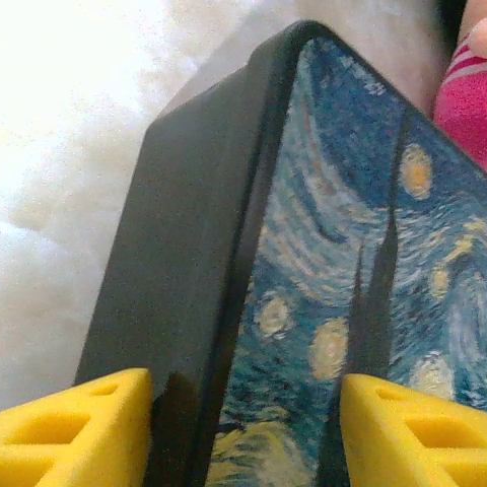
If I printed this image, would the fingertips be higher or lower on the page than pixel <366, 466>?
higher
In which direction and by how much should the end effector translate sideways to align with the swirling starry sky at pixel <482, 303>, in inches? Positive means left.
-3.5
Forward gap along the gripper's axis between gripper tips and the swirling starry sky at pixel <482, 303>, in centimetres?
5.8
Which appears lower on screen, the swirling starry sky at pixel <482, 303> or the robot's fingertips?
the robot's fingertips
